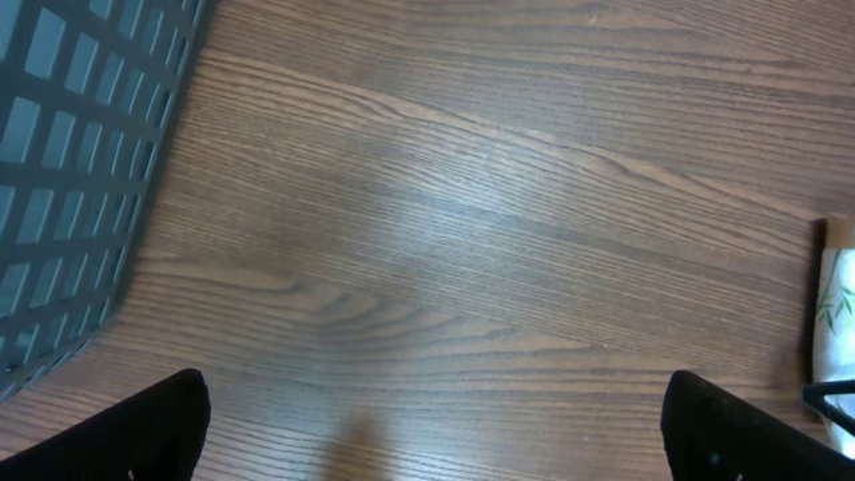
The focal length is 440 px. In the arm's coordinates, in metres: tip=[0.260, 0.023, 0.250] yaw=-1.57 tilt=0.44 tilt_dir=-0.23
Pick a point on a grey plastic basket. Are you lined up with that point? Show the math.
Grey plastic basket: pixel (99, 55)
Spot straight below the gripper: (393, 275)
Error right in the image ~ -0.142 m
Error up in the image ~ 0.117 m
Image right, in the arm's axes = (cos(yaw), sin(yaw)) = (cos(-1.57), sin(-1.57)) = (0.001, -1.000)
Image up, in the arm's axes = (-sin(yaw), cos(yaw)) = (1.000, 0.001)
Move = error right * image right + error up * image up = -0.142 * (0.001, -1.000) + 0.117 * (1.000, 0.001) = (0.117, 0.142) m
New position = tip + move = (0.260, 0.023) + (0.117, 0.142) = (0.377, 0.165) m
Length of the move = sqrt(0.117**2 + 0.142**2) = 0.184 m
Lined up (within 0.02 m)? 0.184 >= 0.02, so no
